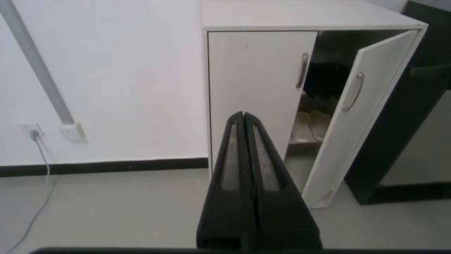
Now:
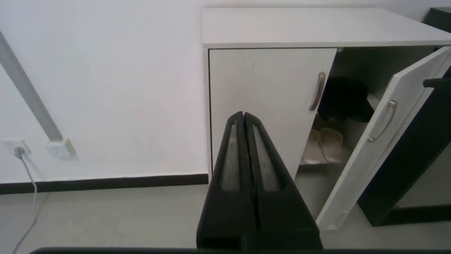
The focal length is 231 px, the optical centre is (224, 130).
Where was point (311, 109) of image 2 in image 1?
[297, 87]
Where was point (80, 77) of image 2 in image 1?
[92, 64]
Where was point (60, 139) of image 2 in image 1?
[72, 122]
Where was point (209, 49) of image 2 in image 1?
[208, 32]
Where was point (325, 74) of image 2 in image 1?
[308, 55]
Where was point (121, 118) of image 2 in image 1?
[128, 102]
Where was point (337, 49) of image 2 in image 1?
[317, 32]
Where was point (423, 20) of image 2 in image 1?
[401, 12]
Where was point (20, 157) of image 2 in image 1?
[35, 140]
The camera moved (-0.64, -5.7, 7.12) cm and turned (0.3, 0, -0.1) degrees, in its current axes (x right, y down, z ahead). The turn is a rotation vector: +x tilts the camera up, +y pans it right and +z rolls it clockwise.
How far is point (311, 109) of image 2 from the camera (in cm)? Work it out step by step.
Same point in image 1: (297, 87)
Lens distortion: small
Without the rotation = (297, 87) rotated by (-0.3, 0, 0.1) degrees = (297, 88)
Parallax in y = 88 - 109 = -21 px
Pixels from centre = 88 - 130 = -42 px
Depth = (focal length * move down - pixels from centre * move ahead) / parallax = (231 * (-5.7) - (-42) * 7.12) / (-21) = (-1316.7 - (-299.04)) / (-21) = -1017.66 / (-21) = 48.5 cm
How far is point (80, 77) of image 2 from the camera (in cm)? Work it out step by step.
Same point in image 1: (92, 64)
Lens distortion: small
Without the rotation = (92, 64) rotated by (-0.3, 0, 0.1) degrees = (92, 65)
Parallax in x = 92 - 80 = 12 px
Pixels from centre = 92 - 224 = -132 px
Depth = (focal length * move right - pixels from centre * move ahead) / parallax = (231 * (-0.64) - (-132) * 7.12) / 12 = (-147.84 - (-939.84)) / 12 = 792 / 12 = 66.0 cm
